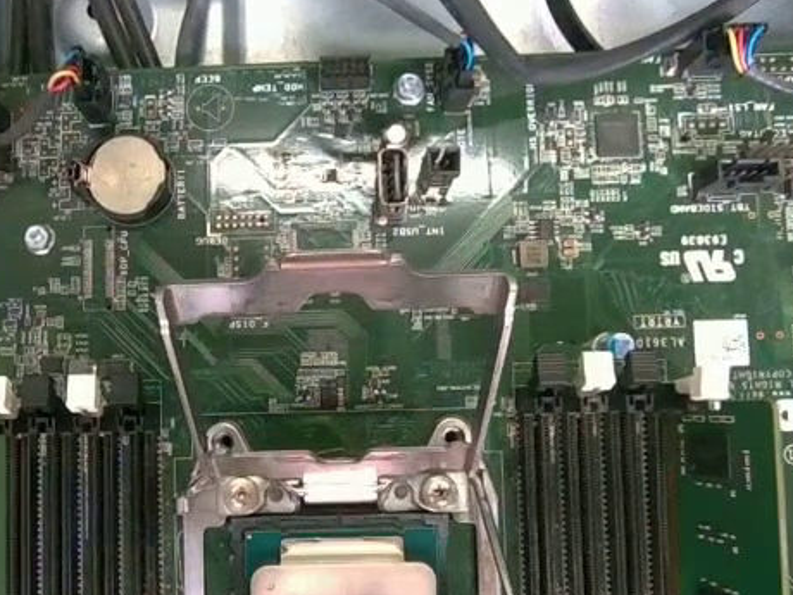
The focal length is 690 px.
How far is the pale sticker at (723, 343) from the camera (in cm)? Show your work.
Actual span ~ 1.3 cm
Endpoints: (695, 343), (749, 343)
Span in the image = 749 - 695 = 54 px
Depth = focal length * actual span / span in the image = 690 * 1.3 / 54 = 16.6 cm
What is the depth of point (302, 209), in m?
0.17
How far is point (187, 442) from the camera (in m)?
0.17
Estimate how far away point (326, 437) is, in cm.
16.7
